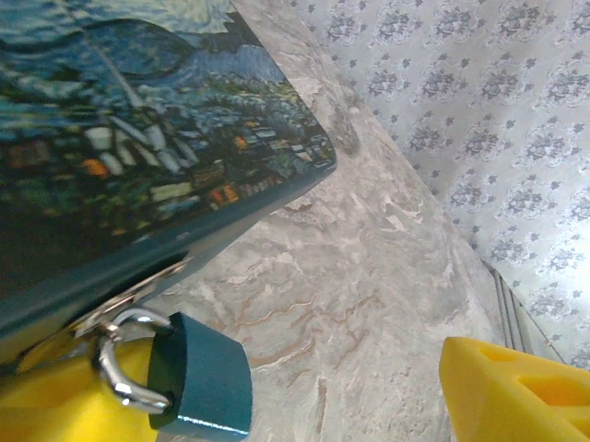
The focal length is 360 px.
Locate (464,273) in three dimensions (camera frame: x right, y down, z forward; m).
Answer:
(0.219, 0.068, 0.461)

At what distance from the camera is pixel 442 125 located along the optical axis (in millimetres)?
535

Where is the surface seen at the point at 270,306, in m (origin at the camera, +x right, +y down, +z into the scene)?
(-0.011, 0.041, 0.174)

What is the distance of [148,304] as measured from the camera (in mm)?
129

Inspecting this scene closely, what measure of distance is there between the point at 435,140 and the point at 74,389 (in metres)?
0.56

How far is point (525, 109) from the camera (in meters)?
0.49

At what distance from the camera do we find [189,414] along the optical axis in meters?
0.07

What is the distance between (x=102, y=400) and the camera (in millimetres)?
66

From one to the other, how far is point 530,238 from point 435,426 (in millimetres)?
426

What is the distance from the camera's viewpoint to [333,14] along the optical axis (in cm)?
54.7

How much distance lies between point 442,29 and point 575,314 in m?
0.47

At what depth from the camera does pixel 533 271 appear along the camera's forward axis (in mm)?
548

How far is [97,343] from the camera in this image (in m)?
0.07

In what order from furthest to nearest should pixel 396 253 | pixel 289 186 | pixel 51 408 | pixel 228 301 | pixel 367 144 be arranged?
pixel 367 144 > pixel 396 253 > pixel 228 301 > pixel 289 186 > pixel 51 408

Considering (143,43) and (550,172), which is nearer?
(143,43)

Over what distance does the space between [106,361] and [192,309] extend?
72 mm

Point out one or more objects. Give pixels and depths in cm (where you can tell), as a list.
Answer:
- marble table (387, 276): 28.9 cm
- silver hasp (129, 300)
- padlock (204, 378): 7.3 cm
- painted box (166, 137)

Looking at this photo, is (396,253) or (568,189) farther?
(568,189)
